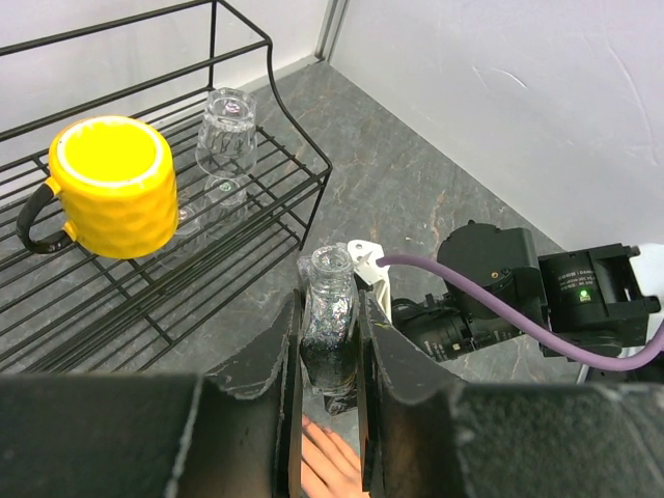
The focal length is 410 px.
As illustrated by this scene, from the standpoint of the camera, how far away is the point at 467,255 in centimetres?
29.6

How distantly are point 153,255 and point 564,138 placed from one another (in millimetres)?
674

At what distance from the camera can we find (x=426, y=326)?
0.354m

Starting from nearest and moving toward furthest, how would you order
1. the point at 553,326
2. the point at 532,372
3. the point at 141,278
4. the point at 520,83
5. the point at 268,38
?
the point at 553,326 < the point at 268,38 < the point at 141,278 < the point at 532,372 < the point at 520,83

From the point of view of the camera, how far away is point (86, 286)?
0.456 m

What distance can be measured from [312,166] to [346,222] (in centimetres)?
11.7

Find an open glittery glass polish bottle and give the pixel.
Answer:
[330,311]

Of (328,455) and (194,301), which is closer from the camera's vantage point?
(328,455)

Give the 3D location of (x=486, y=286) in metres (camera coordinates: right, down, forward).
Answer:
(0.101, 0.025, 0.277)

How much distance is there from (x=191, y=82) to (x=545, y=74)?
1.860 ft

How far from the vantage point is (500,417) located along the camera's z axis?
3.2 centimetres

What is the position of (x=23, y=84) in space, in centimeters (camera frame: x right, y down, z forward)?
(-34.5, -18.2, 44.1)

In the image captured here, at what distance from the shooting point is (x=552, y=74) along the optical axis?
647 mm

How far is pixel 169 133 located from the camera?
59.9cm

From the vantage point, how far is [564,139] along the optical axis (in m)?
0.690

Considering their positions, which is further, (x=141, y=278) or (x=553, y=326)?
(x=141, y=278)

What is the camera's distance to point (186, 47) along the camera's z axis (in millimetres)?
582

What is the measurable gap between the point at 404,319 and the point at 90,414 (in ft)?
1.130
